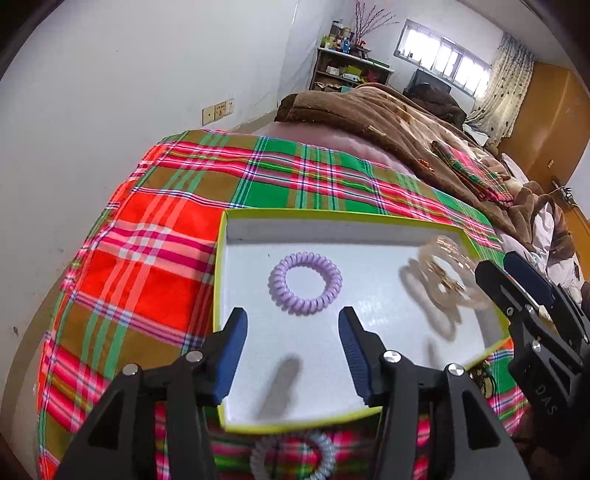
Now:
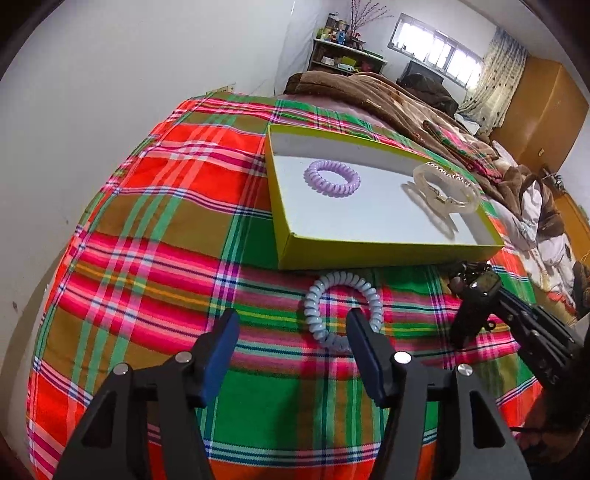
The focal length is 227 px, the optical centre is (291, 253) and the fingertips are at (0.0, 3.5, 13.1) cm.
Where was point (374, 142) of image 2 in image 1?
[369, 208]
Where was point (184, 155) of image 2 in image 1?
[133, 251]
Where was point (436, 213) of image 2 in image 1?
[437, 306]
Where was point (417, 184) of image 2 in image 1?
[420, 263]
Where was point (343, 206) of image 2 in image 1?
[315, 326]
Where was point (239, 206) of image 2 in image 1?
[187, 335]
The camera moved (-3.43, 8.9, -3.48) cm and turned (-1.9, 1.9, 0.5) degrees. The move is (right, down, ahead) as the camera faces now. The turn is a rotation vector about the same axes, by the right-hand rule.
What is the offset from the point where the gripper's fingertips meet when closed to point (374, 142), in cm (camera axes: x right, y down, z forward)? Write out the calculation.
In image 1: (369, 208)
Lens distortion: too large to triangulate
Depth by eye ≈ 23.0 cm
Right of the camera ≈ 9.7 cm
Down from the camera ≈ -13.0 cm
Offset = (right, down, depth) - fingertips = (9.7, -13.0, 23.0) - (0.0, 3.5, 13.1) = (9.7, -16.5, 9.9) cm
Between the fingers? no
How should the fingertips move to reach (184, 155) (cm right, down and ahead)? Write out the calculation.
In image 1: (133, 251)
Lens distortion: too large to triangulate
Depth by eye ≈ 18.7 cm
Right of the camera ≈ -10.3 cm
Down from the camera ≈ -9.5 cm
Offset = (right, down, depth) - fingertips = (-10.3, -9.5, 18.7) - (0.0, 3.5, 13.1) = (-10.3, -13.0, 5.6) cm
Between the fingers? no
